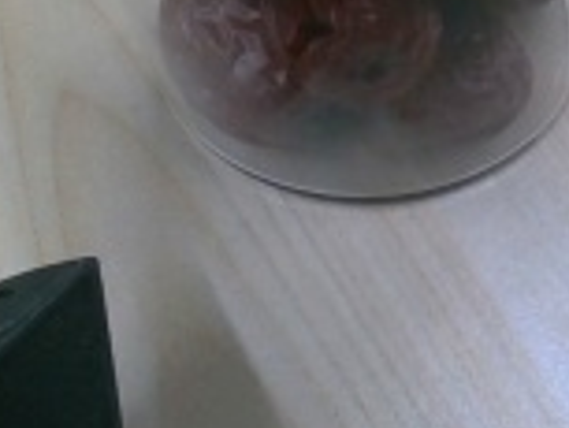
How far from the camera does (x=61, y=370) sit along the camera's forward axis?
76 mm

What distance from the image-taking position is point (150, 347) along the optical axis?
10.5 centimetres

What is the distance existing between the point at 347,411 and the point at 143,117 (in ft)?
0.175

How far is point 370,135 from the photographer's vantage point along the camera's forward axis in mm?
101

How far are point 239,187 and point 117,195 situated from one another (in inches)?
0.66

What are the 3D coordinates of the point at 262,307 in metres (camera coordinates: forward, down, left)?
(0.105, 0.012, 0.002)

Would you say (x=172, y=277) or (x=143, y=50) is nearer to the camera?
(x=172, y=277)

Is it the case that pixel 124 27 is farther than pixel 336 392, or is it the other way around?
pixel 124 27

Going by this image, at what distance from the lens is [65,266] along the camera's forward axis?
0.082 m

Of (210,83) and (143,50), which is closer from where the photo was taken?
(210,83)

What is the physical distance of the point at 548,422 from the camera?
91 mm

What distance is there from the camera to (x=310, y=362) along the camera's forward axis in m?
0.100

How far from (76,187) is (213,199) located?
0.063 ft

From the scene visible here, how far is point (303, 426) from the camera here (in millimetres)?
97

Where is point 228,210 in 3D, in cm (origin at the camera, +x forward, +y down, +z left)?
(11.3, 0.0, 0.7)

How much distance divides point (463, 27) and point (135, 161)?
51 mm

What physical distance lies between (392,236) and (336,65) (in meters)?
0.028

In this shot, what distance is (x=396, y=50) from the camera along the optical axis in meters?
0.087

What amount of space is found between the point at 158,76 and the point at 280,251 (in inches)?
1.40

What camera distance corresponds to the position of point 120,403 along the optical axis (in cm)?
10.2

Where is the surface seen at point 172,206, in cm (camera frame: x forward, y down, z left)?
(11.4, -0.1, 1.5)
